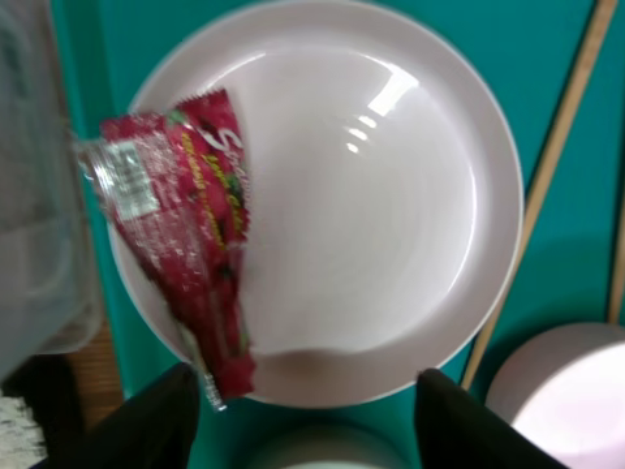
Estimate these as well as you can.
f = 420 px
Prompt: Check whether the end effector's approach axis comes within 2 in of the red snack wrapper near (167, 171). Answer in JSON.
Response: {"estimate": false}

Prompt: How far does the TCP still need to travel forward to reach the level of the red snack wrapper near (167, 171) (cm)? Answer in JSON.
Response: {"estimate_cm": 9.8}

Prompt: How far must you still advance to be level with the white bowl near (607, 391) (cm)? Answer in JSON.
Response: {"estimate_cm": 8.7}

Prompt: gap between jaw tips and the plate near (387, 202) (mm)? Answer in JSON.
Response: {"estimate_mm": 127}

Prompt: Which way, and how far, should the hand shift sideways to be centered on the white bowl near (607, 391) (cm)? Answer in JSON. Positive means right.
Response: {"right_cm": 15.4}

